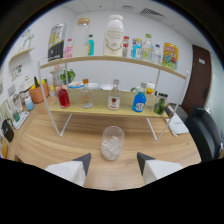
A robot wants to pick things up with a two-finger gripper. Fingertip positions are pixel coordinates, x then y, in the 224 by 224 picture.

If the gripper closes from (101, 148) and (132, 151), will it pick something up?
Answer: No

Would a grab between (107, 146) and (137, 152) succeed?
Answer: No

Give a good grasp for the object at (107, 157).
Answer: [[100, 137], [126, 142]]

